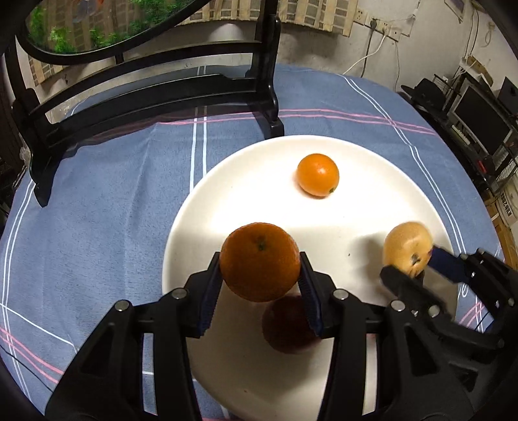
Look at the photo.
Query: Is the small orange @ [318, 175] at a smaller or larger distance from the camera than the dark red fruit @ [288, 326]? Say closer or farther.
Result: farther
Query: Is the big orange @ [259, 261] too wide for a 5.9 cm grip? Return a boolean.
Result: False
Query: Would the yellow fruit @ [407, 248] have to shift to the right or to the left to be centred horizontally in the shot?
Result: left
